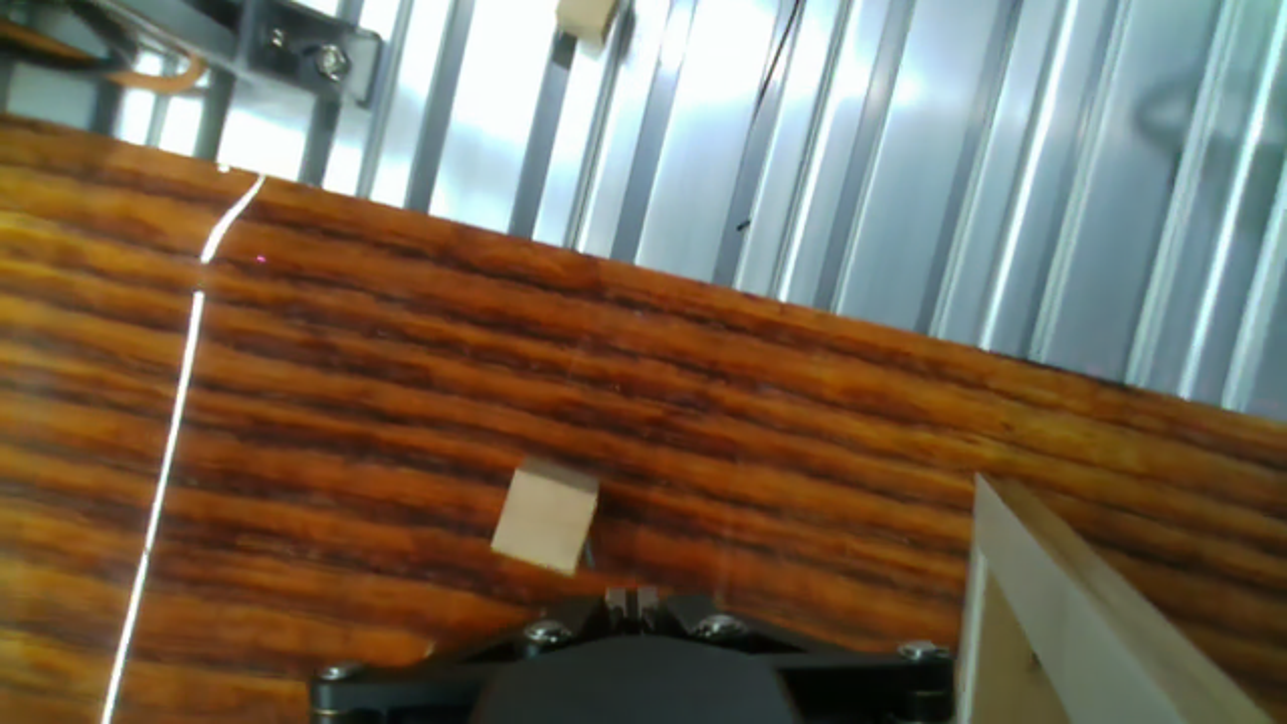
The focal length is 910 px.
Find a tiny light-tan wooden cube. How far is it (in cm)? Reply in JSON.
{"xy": [552, 499], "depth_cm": 31.6}
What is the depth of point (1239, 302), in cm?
35.1
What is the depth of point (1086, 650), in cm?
18.9
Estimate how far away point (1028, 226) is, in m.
0.35
